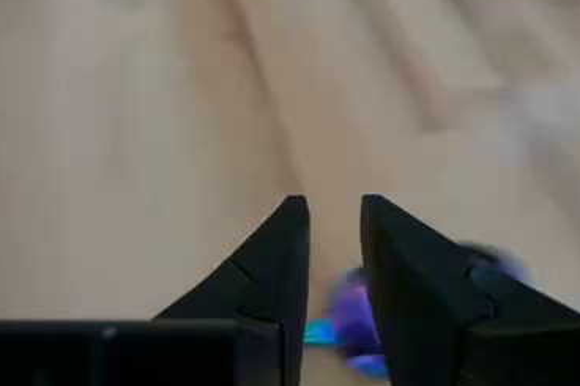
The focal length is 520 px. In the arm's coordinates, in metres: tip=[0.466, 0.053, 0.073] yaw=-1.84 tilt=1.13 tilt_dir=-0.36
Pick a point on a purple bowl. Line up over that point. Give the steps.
Purple bowl: at (355, 309)
Going straight down, the gripper lands at: (279, 350)
Error right in the image ~ 0.024 m
Error up in the image ~ 0.011 m
Image right, in the arm's axes = (cos(yaw), sin(yaw)) = (cos(-1.84), sin(-1.84)) = (-0.266, -0.964)
Image up, in the arm's axes = (-sin(yaw), cos(yaw)) = (0.964, -0.266)
Move = error right * image right + error up * image up = 0.024 * (-0.266, -0.964) + 0.011 * (0.964, -0.266) = (0.004, -0.026) m
Goal = tip + move = (0.466, 0.053) + (0.004, -0.026) = (0.470, 0.027) m
Length of the move = sqrt(0.004**2 + (-0.026)**2) = 0.026 m
Lined up before the move (within 0.02 m)? 0.026 >= 0.02, so no
